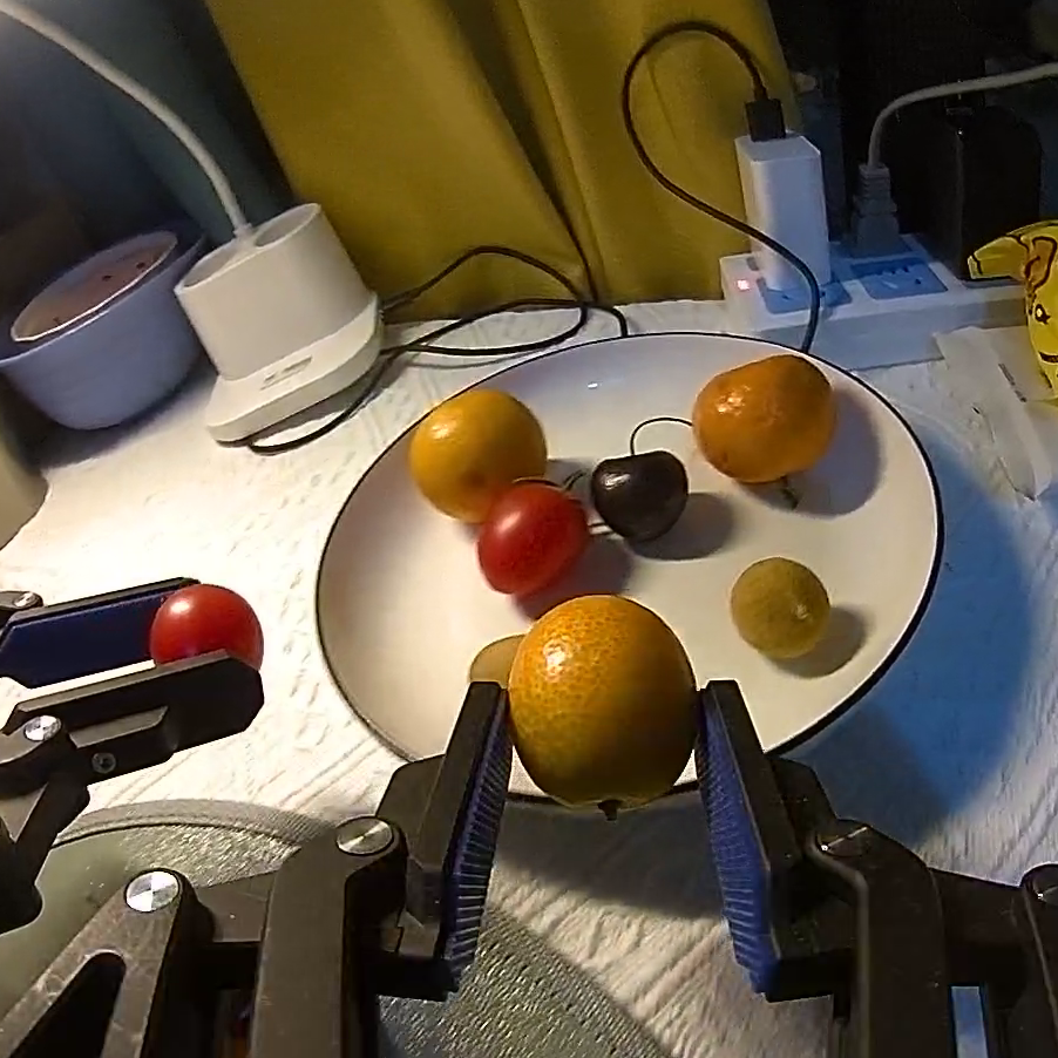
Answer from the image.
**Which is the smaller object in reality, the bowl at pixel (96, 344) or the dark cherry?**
The dark cherry.

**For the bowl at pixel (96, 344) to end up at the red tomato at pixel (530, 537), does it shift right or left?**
Right.

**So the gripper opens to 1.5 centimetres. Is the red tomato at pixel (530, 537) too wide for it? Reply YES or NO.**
YES.

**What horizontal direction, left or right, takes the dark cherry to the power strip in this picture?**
Right.

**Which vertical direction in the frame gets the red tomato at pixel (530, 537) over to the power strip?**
Up.

